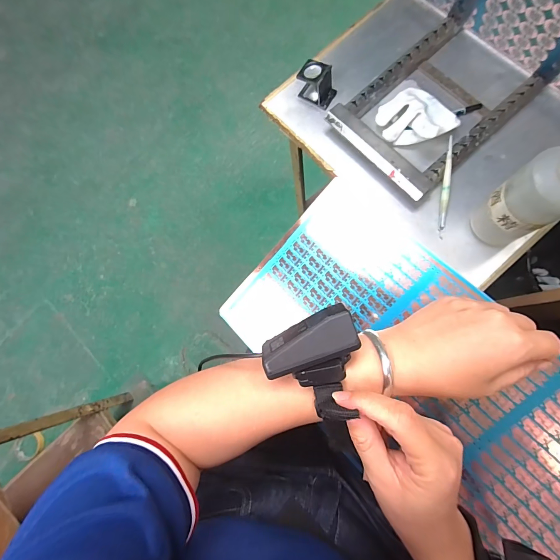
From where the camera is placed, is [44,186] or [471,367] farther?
[44,186]

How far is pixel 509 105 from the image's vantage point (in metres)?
0.465

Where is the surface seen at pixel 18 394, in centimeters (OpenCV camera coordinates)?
(-84.6, 36.9, 99.7)

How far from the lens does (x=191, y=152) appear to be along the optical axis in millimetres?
1105

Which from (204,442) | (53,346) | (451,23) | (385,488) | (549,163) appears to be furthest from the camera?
(53,346)

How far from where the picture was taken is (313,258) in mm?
404

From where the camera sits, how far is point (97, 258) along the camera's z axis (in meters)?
1.063

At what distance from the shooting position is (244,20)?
1.174 m

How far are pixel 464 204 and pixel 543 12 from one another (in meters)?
0.230

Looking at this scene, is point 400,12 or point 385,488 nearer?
point 385,488

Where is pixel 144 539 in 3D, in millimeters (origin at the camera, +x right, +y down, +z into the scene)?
(-75, 144, 171)

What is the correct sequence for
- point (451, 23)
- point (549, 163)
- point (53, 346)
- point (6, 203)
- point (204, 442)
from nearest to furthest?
1. point (204, 442)
2. point (549, 163)
3. point (451, 23)
4. point (53, 346)
5. point (6, 203)

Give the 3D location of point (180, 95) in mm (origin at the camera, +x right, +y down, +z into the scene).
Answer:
(-370, -686, 1144)

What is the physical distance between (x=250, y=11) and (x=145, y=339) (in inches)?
50.25

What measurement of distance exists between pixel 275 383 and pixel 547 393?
0.291 meters

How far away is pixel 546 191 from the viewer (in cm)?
32.5

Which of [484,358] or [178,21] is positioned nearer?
[484,358]

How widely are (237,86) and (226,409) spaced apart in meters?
1.222

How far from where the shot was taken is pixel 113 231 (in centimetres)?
107.3

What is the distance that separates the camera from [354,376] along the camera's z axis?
231mm

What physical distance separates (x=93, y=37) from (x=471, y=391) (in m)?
1.670

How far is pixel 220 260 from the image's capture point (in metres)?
1.020

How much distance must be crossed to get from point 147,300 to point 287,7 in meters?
1.207
